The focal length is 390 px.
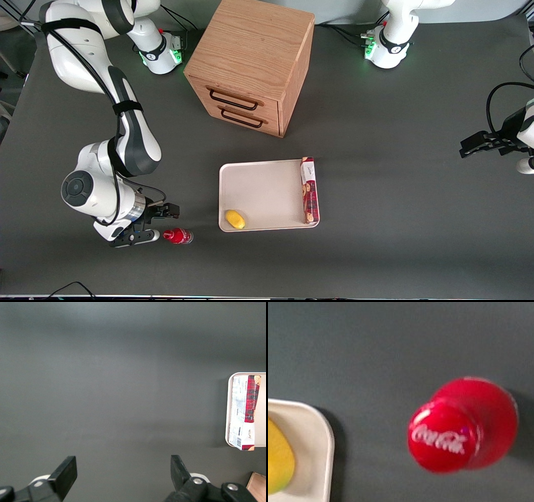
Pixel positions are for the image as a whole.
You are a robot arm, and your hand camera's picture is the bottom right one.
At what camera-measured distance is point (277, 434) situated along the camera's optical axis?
352 millimetres

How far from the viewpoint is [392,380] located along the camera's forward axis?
0.340 meters

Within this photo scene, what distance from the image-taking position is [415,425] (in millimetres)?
147

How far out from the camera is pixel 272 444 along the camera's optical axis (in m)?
0.338

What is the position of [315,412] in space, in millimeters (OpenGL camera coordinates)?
(-70, -9, -351)

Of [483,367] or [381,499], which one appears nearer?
[483,367]

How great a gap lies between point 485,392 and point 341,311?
0.627 feet

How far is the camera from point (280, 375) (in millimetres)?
368

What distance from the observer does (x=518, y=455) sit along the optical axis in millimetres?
311

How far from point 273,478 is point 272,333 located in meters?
0.126

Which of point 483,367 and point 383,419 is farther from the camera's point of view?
point 383,419

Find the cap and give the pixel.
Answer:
(443, 436)

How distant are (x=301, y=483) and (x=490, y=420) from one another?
0.237 meters

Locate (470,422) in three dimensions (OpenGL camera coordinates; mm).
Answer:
(26, -8, -145)

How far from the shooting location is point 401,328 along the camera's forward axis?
0.336m

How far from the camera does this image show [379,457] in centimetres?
34.5

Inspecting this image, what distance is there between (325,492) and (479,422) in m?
0.236

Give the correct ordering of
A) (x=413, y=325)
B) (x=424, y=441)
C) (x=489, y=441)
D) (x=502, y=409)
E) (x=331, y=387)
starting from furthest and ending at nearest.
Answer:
(x=331, y=387) → (x=413, y=325) → (x=502, y=409) → (x=489, y=441) → (x=424, y=441)
